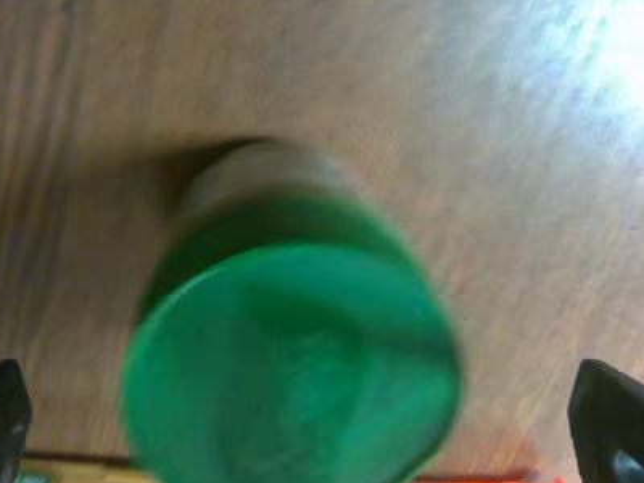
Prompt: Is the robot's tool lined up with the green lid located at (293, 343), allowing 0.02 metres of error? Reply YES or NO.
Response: YES.

